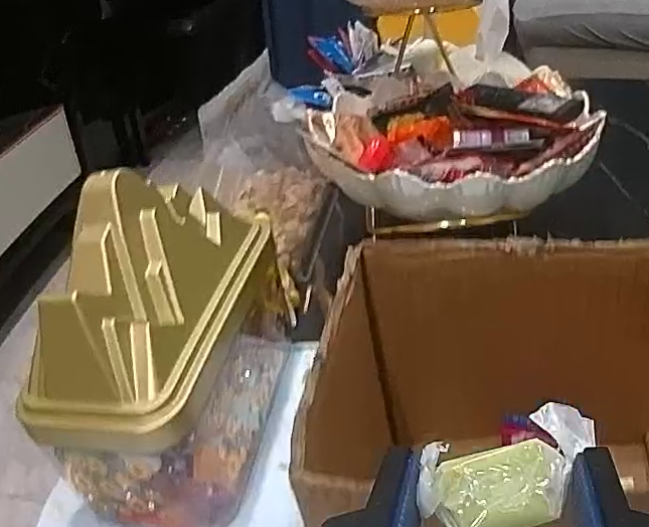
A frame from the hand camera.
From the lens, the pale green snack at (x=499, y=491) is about 109 millimeters away.
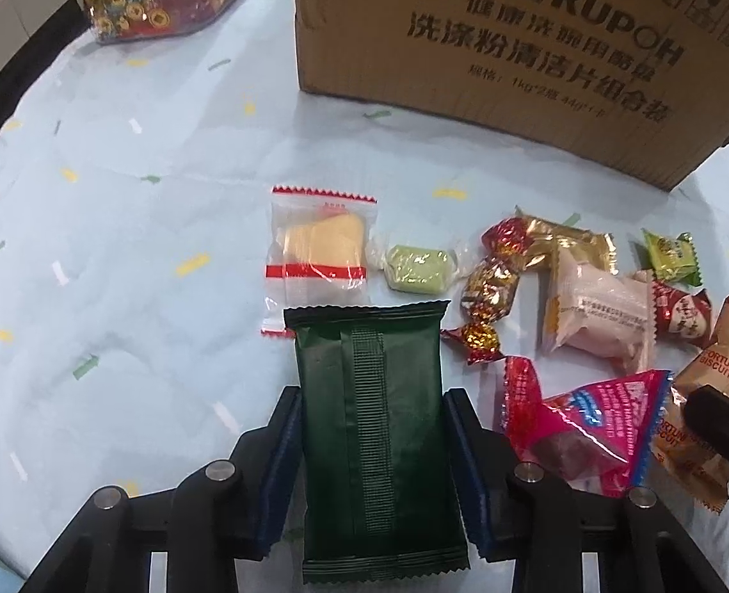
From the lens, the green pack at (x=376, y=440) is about 111 millimeters away.
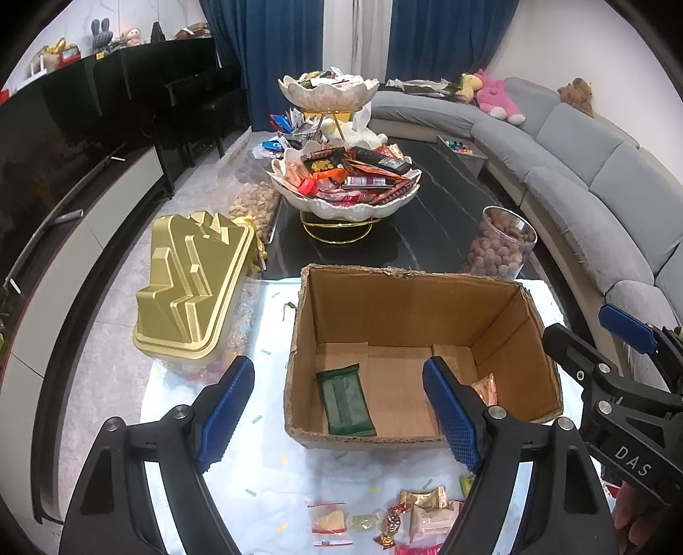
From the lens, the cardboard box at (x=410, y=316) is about 288 millimeters away.
